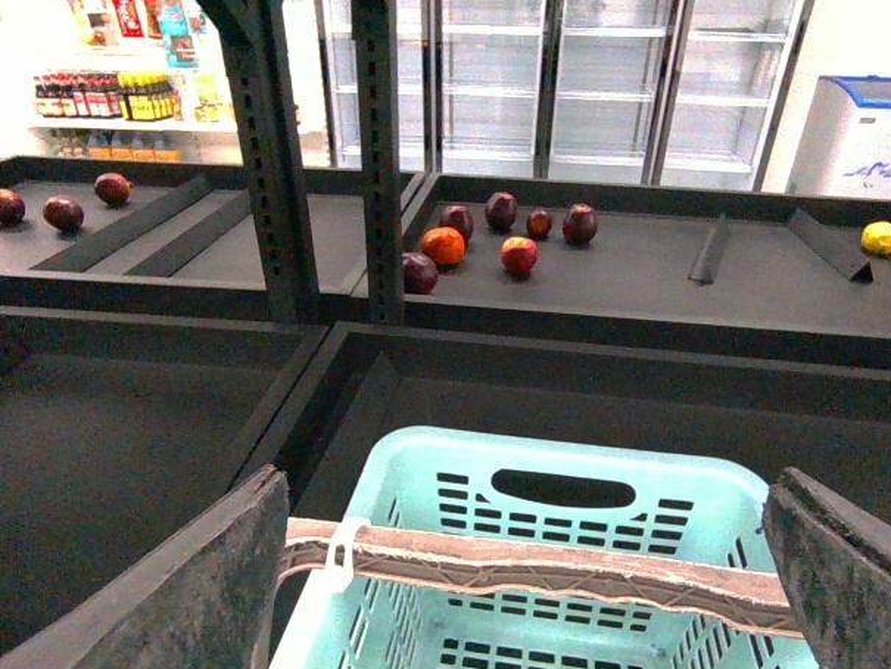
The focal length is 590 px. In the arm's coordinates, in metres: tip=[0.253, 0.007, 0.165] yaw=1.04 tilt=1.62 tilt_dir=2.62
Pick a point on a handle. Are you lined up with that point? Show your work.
Handle: at (561, 568)
Going straight down, the gripper lands: below the image
Offset right in the image ≈ 0.026 m
Offset up in the image ≈ 0.070 m
Image right, in the arm's axes = (cos(yaw), sin(yaw)) = (cos(1.04), sin(1.04)) = (0.506, 0.862)
Image up, in the arm's axes = (-sin(yaw), cos(yaw)) = (-0.862, 0.506)
Move = offset right × image right + offset up × image up = 0.026 × (0.506, 0.862) + 0.070 × (-0.862, 0.506) = (-0.047, 0.058) m
Goal = tip + move = (0.253, 0.007) + (-0.047, 0.058) = (0.206, 0.065) m
Distance to move = √((-0.047)² + 0.058²) = 0.075 m
Lined up (within 0.02 m)? 0.075 ≥ 0.02, so no
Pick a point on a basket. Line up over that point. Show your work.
Basket: at (442, 457)
Going straight down, the gripper lands: below the image
Offset right in the image ≈ -0.025 m
Offset up in the image ≈ 0.290 m
Image right, in the arm's axes = (cos(yaw), sin(yaw)) = (cos(1.04), sin(1.04)) = (0.506, 0.862)
Image up, in the arm's axes = (-sin(yaw), cos(yaw)) = (-0.862, 0.506)
Move = offset right × image right + offset up × image up = -0.025 × (0.506, 0.862) + 0.290 × (-0.862, 0.506) = (-0.263, 0.125) m
Goal = tip + move = (0.253, 0.007) + (-0.263, 0.125) = (-0.010, 0.132) m
Distance to move = √((-0.263)² + 0.125²) = 0.291 m
Already lined up (within 0.02 m)? 0.291 ≥ 0.02, so no
